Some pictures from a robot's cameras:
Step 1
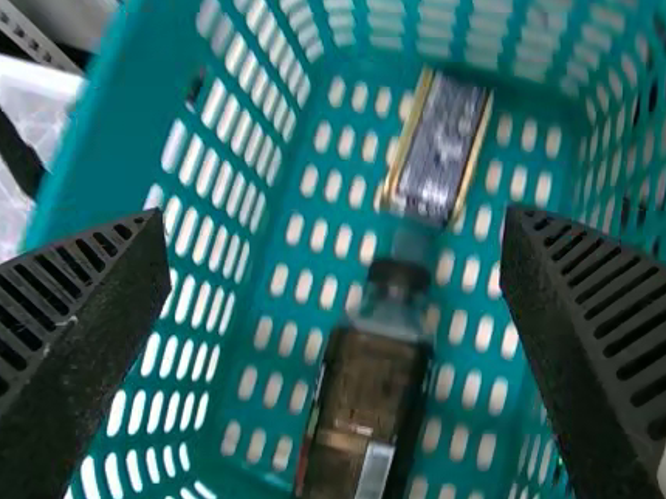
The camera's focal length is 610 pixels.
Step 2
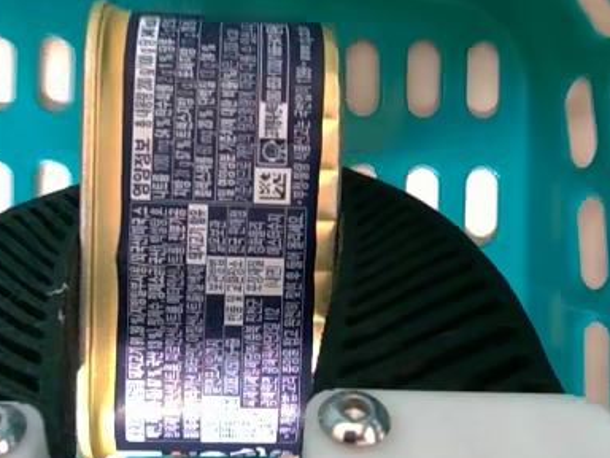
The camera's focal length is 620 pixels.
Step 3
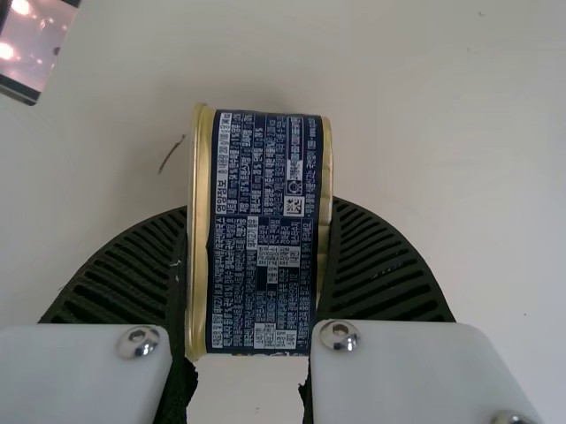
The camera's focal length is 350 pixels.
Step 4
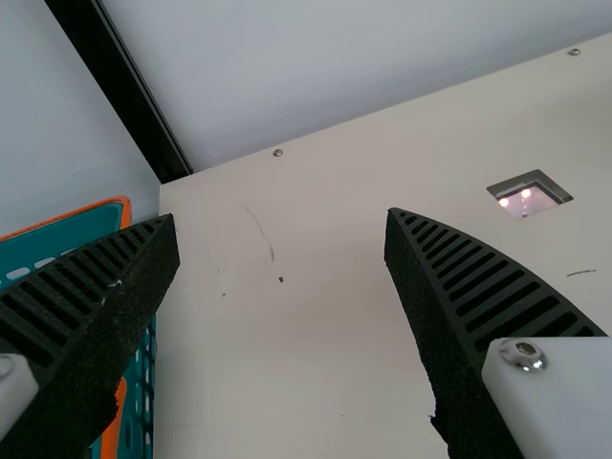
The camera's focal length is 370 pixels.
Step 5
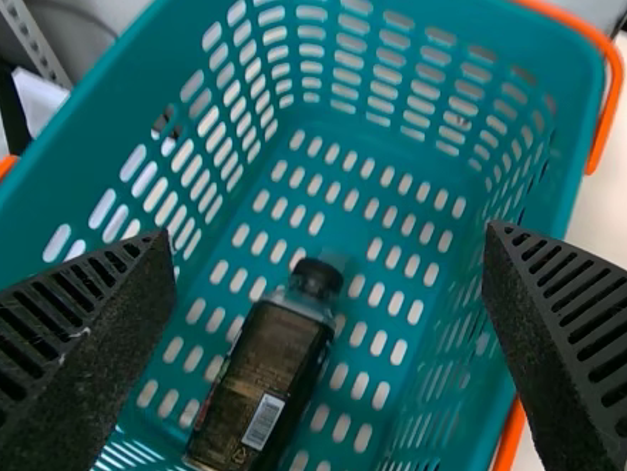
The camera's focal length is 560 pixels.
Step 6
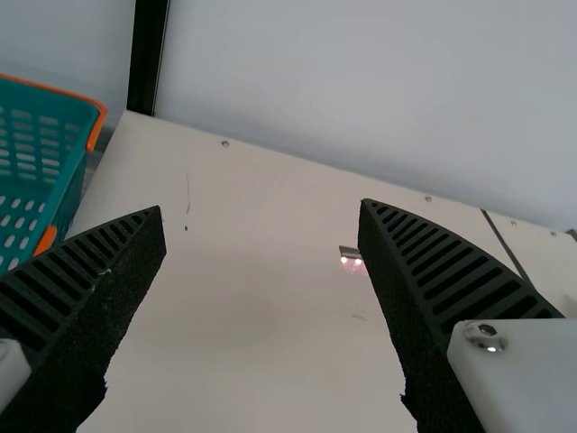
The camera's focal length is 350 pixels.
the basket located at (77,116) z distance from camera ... 49 cm
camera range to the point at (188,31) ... 54 cm
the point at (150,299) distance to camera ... 39 cm
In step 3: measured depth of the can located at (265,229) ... 11 cm
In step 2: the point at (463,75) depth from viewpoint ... 19 cm
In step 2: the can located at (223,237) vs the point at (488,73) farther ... The point at (488,73)
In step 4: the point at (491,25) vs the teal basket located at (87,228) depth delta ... 9 cm
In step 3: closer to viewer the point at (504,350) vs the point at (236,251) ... The point at (236,251)
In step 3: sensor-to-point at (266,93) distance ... 18 cm
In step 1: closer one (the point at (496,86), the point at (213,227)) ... The point at (213,227)
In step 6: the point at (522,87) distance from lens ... 65 cm
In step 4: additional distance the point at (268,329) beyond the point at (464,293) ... 25 cm
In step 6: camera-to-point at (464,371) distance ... 7 cm
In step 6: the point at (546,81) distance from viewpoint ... 64 cm
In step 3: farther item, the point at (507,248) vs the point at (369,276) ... The point at (507,248)
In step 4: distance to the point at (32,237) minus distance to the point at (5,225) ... -12 cm
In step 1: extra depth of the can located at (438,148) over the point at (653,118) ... 8 cm
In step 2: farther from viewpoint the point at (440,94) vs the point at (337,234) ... The point at (440,94)
